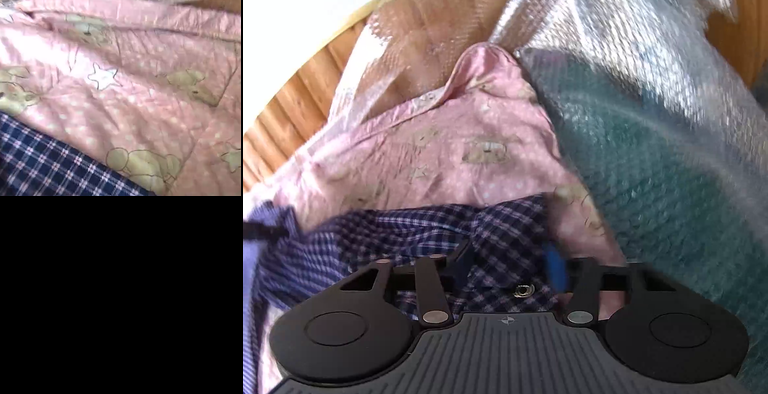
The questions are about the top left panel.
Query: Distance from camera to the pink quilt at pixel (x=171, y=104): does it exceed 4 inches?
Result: yes
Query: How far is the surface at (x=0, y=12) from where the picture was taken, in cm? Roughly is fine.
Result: 22 centimeters
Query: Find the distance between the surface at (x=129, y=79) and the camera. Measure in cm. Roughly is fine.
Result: 20 centimeters
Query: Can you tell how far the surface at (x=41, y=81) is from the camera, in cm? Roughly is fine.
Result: 18 centimeters
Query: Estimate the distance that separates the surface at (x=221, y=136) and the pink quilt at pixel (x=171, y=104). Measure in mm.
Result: 42 millimeters
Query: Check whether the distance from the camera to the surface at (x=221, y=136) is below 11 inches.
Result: yes
